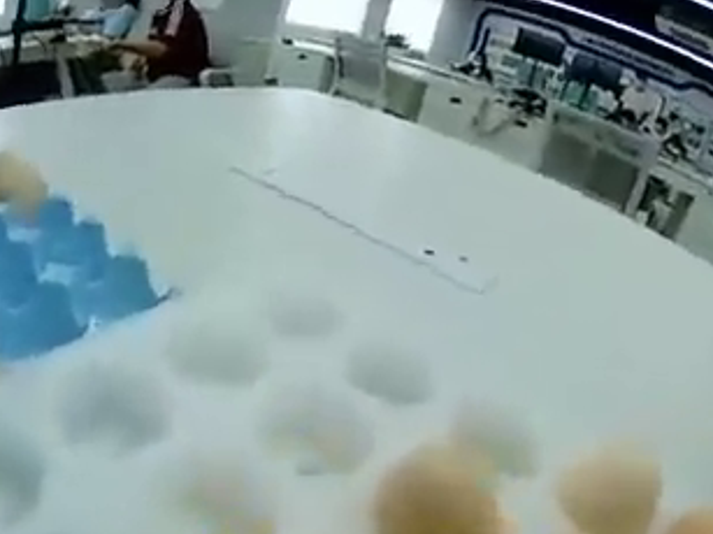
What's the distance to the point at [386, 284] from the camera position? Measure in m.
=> 0.348 m
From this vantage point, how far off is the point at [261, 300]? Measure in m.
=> 0.233 m
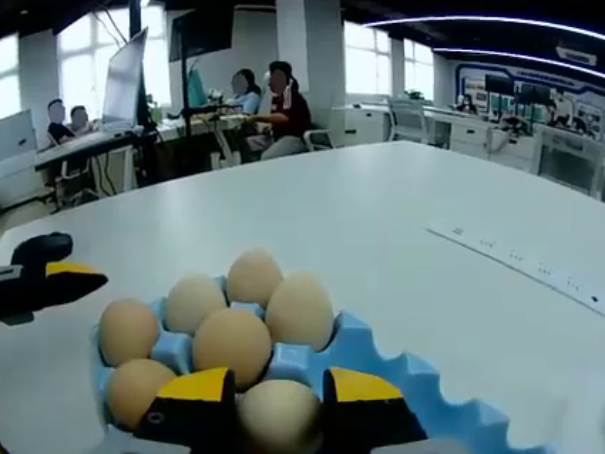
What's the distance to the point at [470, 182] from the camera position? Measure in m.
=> 0.562 m
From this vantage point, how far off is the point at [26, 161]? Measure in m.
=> 2.763 m
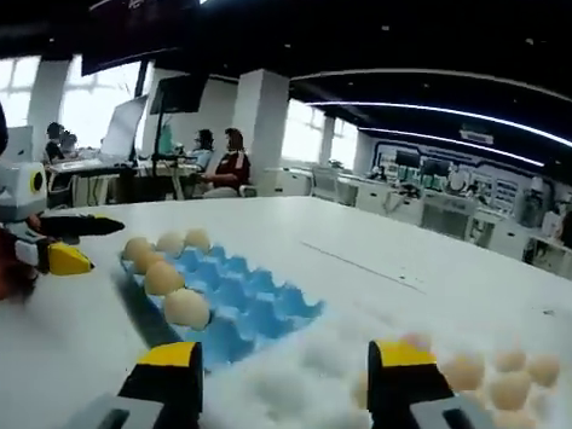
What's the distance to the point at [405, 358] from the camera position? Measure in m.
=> 0.082 m
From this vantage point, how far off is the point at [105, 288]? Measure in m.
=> 0.249 m
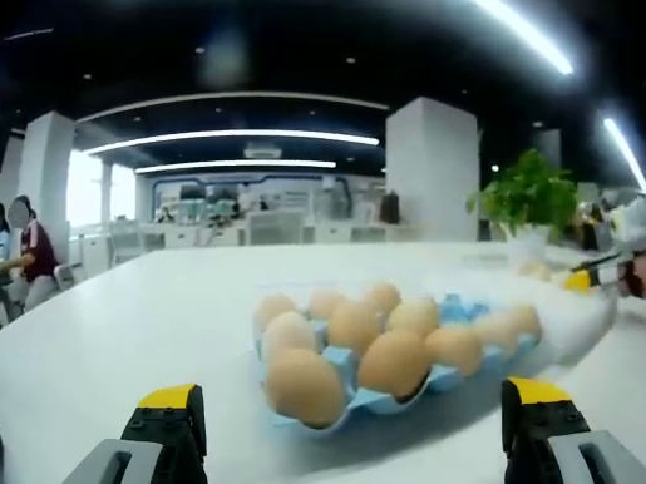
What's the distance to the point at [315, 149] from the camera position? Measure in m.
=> 5.535 m
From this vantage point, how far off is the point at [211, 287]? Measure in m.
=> 0.444 m
